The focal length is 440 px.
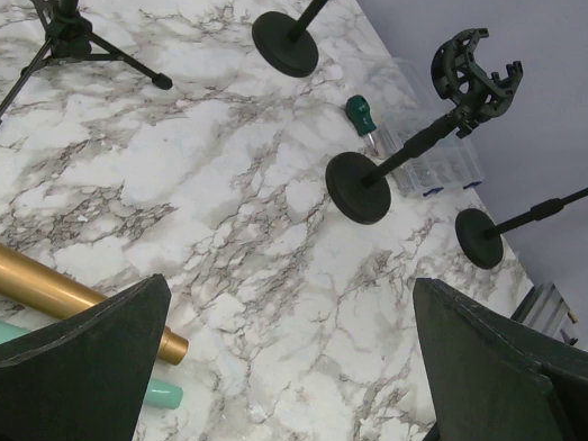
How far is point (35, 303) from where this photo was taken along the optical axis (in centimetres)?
33.9

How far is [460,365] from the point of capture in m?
0.10

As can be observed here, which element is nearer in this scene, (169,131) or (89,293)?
(89,293)

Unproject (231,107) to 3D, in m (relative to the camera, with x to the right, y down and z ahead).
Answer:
(-0.079, -0.142, 0.563)

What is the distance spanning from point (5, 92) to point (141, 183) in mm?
143

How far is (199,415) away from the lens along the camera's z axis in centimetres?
39.3

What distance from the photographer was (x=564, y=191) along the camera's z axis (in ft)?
2.44

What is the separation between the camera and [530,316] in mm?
746

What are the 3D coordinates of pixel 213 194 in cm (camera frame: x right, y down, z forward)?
(-9.0, -2.9, 49.7)

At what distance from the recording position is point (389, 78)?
80.1 centimetres

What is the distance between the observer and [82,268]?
0.39 meters

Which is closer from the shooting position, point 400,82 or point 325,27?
point 325,27

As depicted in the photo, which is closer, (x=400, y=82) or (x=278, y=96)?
(x=278, y=96)

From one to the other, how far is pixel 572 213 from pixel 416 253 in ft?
1.09

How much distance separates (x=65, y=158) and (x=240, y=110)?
0.725 feet

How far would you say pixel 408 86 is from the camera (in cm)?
82.6

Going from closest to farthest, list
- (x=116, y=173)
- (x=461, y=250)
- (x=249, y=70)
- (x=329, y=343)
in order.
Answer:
(x=116, y=173), (x=329, y=343), (x=249, y=70), (x=461, y=250)

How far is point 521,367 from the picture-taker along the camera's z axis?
75mm

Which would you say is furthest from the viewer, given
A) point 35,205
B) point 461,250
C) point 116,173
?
point 461,250

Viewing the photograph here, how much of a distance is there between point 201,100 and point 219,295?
0.793 feet

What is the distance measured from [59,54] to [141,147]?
0.11 metres

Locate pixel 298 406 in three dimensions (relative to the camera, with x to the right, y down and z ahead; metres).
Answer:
(0.005, 0.192, 0.447)

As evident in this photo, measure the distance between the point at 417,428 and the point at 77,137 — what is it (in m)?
0.50
